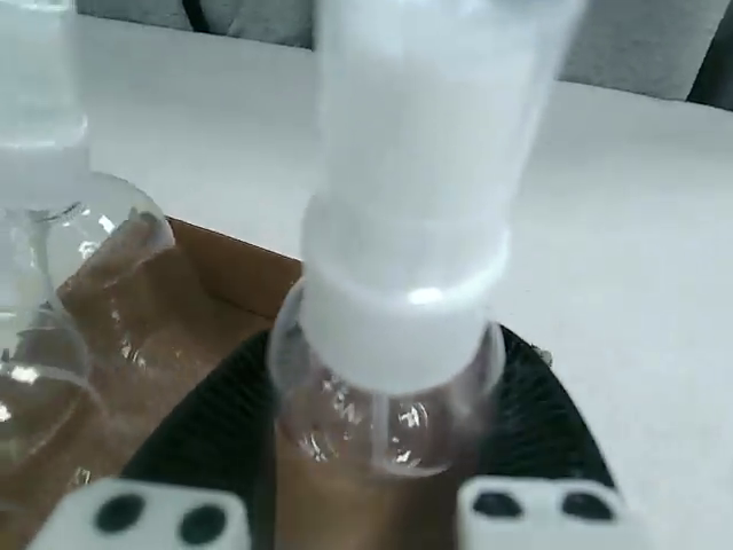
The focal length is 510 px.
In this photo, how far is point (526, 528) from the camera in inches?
2.80

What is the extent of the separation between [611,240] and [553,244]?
31 millimetres

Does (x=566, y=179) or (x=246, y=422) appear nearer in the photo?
(x=246, y=422)

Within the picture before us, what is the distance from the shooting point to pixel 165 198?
290 millimetres

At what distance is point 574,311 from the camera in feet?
0.794

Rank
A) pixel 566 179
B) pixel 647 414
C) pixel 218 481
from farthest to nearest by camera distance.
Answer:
1. pixel 566 179
2. pixel 647 414
3. pixel 218 481

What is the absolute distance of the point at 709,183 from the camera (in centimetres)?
29.6

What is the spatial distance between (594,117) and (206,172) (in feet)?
0.790

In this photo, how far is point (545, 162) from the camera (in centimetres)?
30.4

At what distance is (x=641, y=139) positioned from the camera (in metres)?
0.316

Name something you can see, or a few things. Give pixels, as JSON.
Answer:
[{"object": "cardboard box", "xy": [228, 269]}]

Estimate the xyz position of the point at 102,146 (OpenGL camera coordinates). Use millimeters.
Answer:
(-168, 79, -317)

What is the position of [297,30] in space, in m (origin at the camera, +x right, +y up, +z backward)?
(-0.056, 0.171, -0.363)

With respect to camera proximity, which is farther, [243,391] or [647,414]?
[647,414]

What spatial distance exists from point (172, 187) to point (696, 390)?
28.2 cm

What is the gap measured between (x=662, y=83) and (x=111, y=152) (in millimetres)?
340

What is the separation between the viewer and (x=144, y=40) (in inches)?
15.07

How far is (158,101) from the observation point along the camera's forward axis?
34.4 cm
